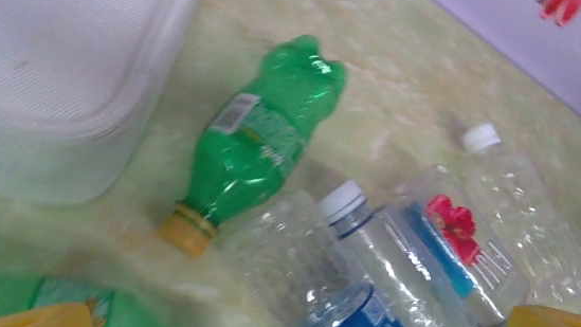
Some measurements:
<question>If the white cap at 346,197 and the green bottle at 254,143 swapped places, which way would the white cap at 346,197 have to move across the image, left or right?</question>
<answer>Left.</answer>
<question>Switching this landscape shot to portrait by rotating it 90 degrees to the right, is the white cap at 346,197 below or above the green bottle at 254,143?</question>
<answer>Below.</answer>
